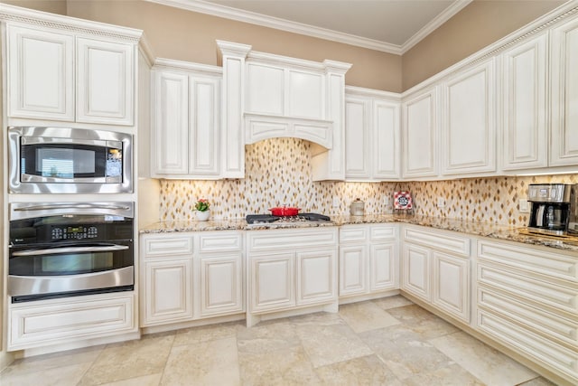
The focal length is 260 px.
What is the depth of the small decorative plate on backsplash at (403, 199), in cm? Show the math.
Edges: (393, 200), (412, 200)
Real span ≈ 25.8 cm
Span in pixels = 412 - 393 = 19 px
Depth = focal length * real span / span in pixels = 260 * 25.8 / 19 = 353.1 cm
